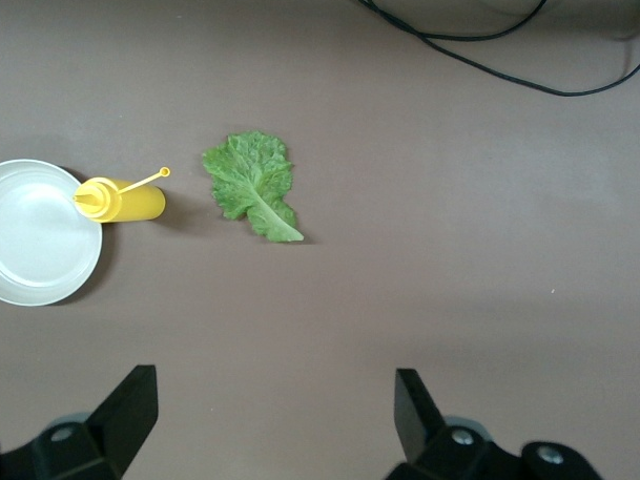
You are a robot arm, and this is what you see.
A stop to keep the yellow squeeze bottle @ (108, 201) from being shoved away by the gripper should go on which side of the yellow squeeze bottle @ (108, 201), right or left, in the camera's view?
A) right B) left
B

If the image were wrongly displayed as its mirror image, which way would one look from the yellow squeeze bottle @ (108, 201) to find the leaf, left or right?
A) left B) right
A

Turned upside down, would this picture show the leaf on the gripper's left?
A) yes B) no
B

